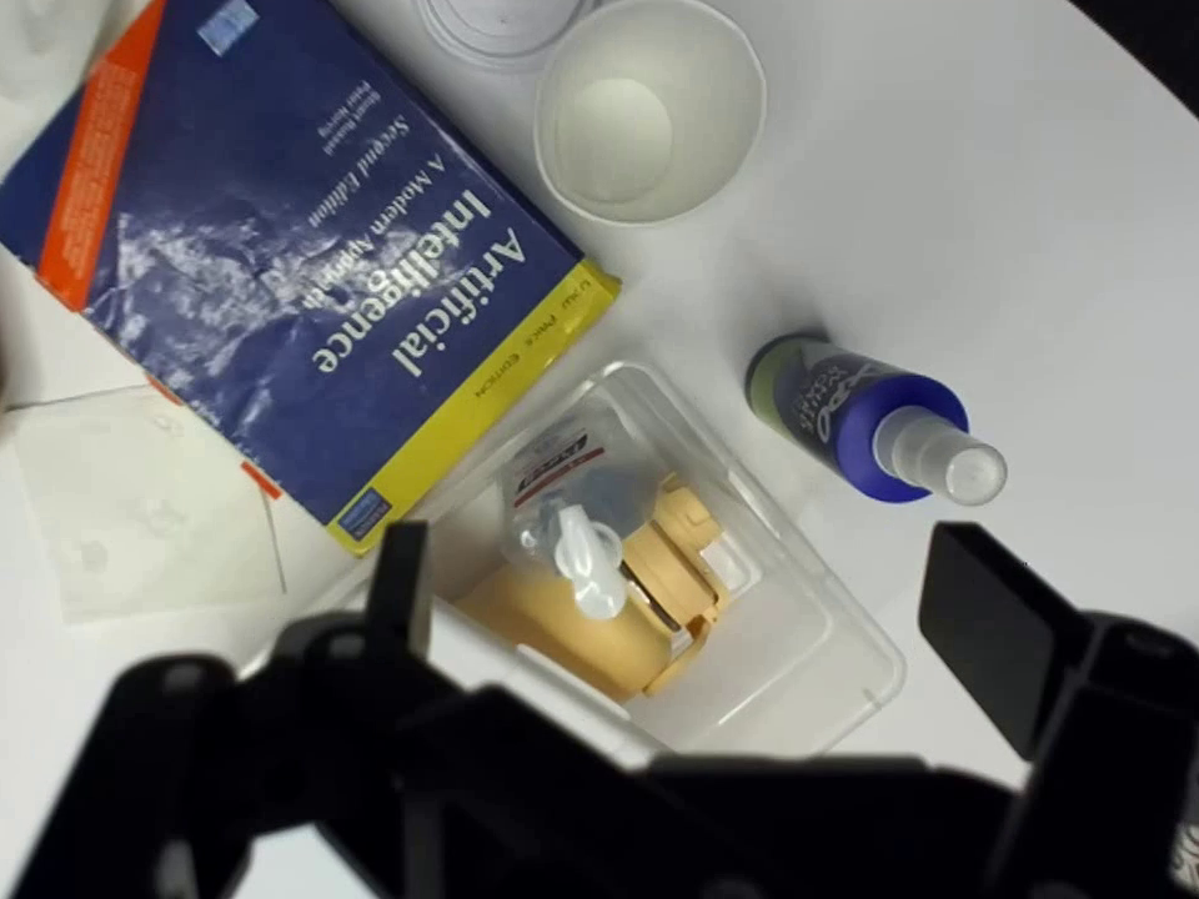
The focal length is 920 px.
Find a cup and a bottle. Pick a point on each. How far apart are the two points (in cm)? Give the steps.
Cup: pixel (652, 83), depth ≈ 42.5 cm
Bottle: pixel (874, 416), depth ≈ 33.2 cm
Gap in the image plane ≈ 17.1 cm
Depth gap = 42.5 - 33.2 = 9.3 cm
Total distance = √(gap in the image plane² + depth gap²) = √(17.1² + 9.3²) = 19.5 cm
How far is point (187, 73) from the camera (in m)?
0.405
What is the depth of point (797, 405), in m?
0.391
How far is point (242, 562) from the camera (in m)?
0.504
